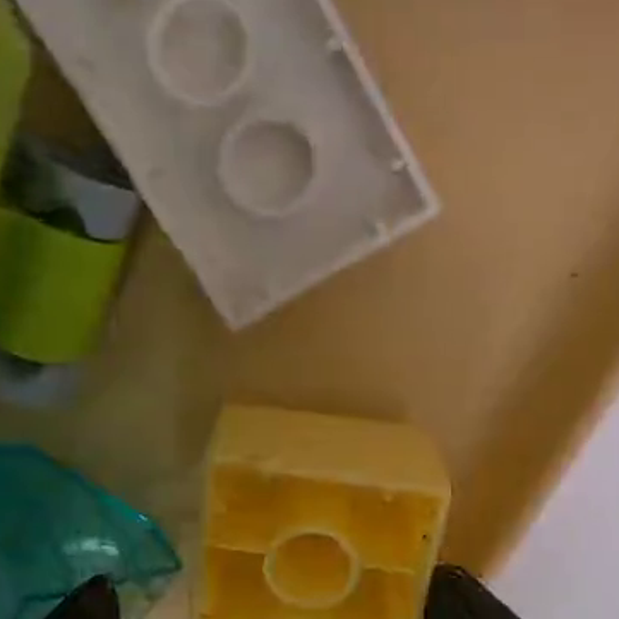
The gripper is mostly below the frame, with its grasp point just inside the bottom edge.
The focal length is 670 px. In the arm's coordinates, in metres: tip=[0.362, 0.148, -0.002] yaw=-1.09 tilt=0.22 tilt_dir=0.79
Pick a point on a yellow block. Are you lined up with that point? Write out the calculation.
Yellow block: pixel (312, 618)
Spot straight below the gripper: (277, 607)
Offset right in the image ≈ 0.005 m
Offset up in the image ≈ -0.001 m
Image right, in the arm's axes = (cos(yaw), sin(yaw)) = (cos(-1.09), sin(-1.09)) = (0.462, -0.887)
Image up, in the arm's axes = (-sin(yaw), cos(yaw)) = (0.887, 0.462)
Move = offset right × image right + offset up × image up = 0.005 × (0.462, -0.887) + (-0.001) × (0.887, 0.462) = (0.001, -0.005) m
Target = tip + move = (0.362, 0.148) + (0.001, -0.005) = (0.363, 0.143) m
Distance to move = √(0.001² + (-0.005)²) = 0.005 m
Lined up (within 0.02 m)? 0.005 < 0.02, so yes
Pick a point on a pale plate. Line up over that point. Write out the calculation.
Pale plate: pixel (223, 102)
Spot straight below the gripper: (277, 607)
Offset right in the image ≈ -0.006 m
Offset up in the image ≈ 0.068 m
Image right, in the arm's axes = (cos(yaw), sin(yaw)) = (cos(-1.09), sin(-1.09)) = (0.462, -0.887)
Image up, in the arm's axes = (-sin(yaw), cos(yaw)) = (0.887, 0.462)
Move = offset right × image right + offset up × image up = -0.006 × (0.462, -0.887) + 0.068 × (0.887, 0.462) = (0.058, 0.037) m
Target = tip + move = (0.362, 0.148) + (0.058, 0.037) = (0.420, 0.185) m
Distance to move = √(0.058² + 0.037²) = 0.069 m
Lined up already (within 0.02 m)? 0.069 ≥ 0.02, so no
